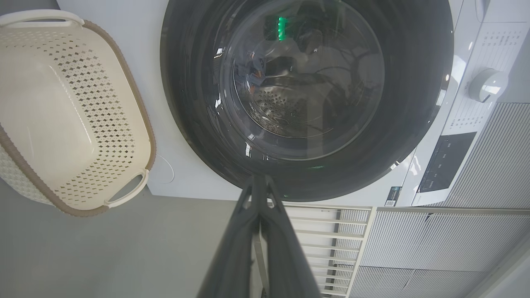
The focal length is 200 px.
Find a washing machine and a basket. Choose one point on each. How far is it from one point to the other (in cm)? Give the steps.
Washing machine: at (330, 94), depth ≈ 37.4 cm
Basket: at (78, 139), depth ≈ 40.9 cm
Offset in the image plane ≈ 51.5 cm
Depth offset = 40.9 − 37.4 = 3.5 cm
Total distance = √(offset in the image plane² + depth offset²) = √(51.5² + 3.5²) = 51.6 cm
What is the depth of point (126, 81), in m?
0.384
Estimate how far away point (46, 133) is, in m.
0.352
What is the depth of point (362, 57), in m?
0.328
